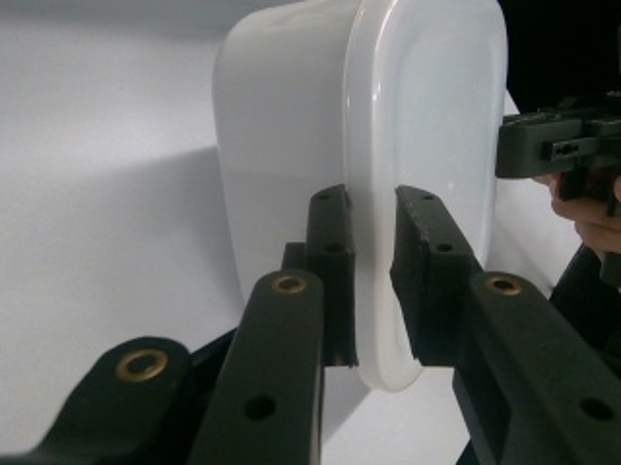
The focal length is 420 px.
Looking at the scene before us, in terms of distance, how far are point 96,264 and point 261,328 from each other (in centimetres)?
9.9

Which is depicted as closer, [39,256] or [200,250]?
[39,256]

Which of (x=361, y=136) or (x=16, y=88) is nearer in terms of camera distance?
(x=361, y=136)

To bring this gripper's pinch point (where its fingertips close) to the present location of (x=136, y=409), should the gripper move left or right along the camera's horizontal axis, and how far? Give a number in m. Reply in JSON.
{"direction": "left", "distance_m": 0.034}

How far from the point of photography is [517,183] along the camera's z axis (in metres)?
0.405

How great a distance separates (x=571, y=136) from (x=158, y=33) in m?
0.189

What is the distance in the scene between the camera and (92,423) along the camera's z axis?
50 millimetres

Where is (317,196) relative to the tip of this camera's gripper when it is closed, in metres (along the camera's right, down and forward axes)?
(-0.011, -0.004, -0.001)

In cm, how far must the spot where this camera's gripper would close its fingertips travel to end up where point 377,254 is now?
1.3

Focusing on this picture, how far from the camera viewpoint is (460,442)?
0.725 feet

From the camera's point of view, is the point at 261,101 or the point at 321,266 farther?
the point at 261,101

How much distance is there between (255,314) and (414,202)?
52 mm

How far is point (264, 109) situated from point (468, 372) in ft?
0.300

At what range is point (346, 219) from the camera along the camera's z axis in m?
0.093

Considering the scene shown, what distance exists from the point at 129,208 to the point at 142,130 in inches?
1.36

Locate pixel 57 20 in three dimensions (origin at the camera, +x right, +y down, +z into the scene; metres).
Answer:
(-0.094, -0.079, 0.164)

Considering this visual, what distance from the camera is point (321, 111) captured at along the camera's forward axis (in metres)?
0.115

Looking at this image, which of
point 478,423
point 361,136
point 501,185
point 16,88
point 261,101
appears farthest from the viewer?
point 501,185

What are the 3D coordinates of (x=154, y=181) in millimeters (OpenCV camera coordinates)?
(-59, -20, 165)

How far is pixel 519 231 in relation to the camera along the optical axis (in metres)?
0.369

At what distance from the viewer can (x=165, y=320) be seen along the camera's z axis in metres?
0.149

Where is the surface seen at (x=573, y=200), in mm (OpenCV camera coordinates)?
(143, -17, 217)

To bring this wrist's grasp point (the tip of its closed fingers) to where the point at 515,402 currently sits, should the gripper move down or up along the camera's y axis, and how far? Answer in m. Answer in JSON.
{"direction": "down", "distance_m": 0.027}

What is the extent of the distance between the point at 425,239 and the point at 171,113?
13.8cm

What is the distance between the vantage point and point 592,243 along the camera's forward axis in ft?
0.742

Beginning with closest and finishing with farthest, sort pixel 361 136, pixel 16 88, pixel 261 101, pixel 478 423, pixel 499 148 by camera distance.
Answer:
pixel 478 423 → pixel 361 136 → pixel 261 101 → pixel 16 88 → pixel 499 148

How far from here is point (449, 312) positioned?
0.080 meters
